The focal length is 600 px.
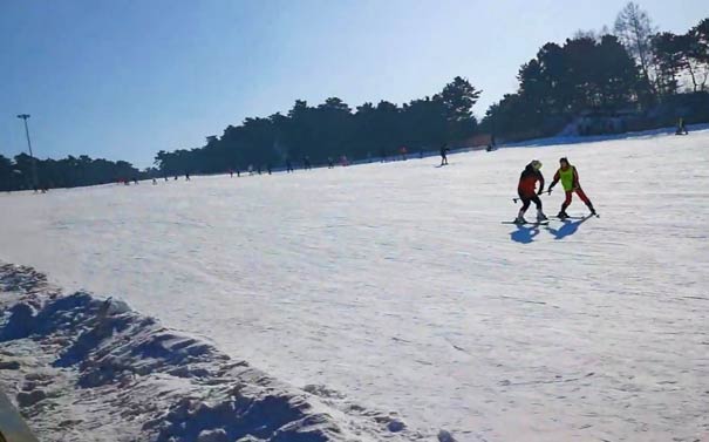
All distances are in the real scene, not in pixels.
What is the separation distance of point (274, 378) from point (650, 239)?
23.6 feet

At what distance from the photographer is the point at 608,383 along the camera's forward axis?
464 cm

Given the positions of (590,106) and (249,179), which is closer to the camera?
(249,179)

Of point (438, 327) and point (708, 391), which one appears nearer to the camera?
point (708, 391)

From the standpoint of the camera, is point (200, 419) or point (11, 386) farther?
point (11, 386)

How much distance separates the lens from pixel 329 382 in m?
5.21

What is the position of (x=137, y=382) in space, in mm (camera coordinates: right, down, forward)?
(-2070, 1544, 5691)

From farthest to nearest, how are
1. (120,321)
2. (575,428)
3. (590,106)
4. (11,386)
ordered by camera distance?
(590,106)
(120,321)
(11,386)
(575,428)

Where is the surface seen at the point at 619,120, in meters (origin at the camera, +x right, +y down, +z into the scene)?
(23.14, -8.81, 52.09)

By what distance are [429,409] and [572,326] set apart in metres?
2.23

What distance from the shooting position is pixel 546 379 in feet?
15.9

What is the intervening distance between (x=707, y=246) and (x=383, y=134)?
218 feet

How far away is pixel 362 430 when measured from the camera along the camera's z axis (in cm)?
428

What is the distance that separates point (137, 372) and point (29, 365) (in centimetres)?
165

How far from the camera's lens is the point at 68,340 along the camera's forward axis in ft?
24.2

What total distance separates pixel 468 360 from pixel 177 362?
2.88 meters

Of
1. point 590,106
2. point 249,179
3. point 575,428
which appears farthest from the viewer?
point 590,106

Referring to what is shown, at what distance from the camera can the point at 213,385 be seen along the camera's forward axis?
5.29m

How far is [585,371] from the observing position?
492 cm

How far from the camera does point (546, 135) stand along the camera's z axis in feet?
190

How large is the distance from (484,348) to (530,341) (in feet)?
1.49

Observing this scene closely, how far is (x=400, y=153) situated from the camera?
66312 millimetres

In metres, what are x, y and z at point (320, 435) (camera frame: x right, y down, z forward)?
(-0.24, 1.49, 4.13)
